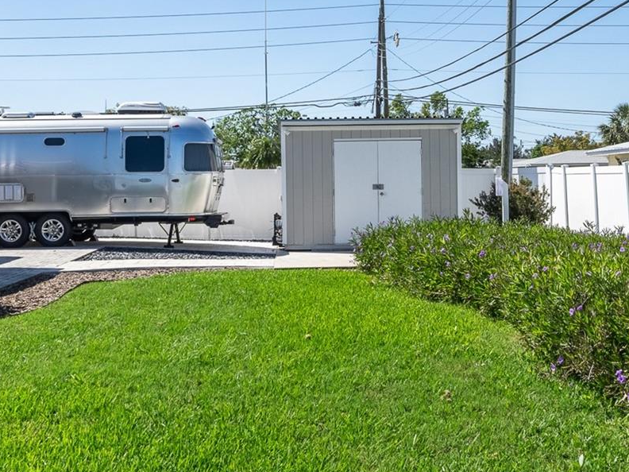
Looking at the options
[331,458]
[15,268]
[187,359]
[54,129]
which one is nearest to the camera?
[331,458]

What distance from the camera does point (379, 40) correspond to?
24.9 meters

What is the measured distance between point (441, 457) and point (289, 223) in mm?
9812

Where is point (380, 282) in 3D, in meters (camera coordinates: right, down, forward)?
(0.84, 0.58, 8.70)

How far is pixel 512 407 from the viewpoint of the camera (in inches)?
168

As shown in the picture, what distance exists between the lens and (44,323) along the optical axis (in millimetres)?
6339

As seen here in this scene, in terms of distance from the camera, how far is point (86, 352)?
525 cm

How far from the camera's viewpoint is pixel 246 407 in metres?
4.13

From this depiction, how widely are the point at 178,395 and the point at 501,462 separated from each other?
1.97 meters

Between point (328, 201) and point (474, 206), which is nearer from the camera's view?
point (328, 201)

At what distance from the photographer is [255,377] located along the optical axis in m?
4.68

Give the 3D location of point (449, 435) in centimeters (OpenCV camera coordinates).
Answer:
(74, 108, 380)

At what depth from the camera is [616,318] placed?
4167mm

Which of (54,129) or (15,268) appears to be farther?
(54,129)

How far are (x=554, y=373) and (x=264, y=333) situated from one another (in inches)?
93.7

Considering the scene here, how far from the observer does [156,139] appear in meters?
13.1

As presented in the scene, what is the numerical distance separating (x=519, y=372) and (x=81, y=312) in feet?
14.0

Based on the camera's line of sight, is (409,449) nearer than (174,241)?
Yes

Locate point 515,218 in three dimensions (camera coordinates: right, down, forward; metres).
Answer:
(3.99, -0.37, 13.33)

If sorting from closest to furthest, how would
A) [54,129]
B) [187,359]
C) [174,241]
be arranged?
[187,359]
[54,129]
[174,241]

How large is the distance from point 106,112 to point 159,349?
952 cm

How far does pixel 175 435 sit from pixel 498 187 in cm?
1037

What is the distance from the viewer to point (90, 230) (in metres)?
14.2
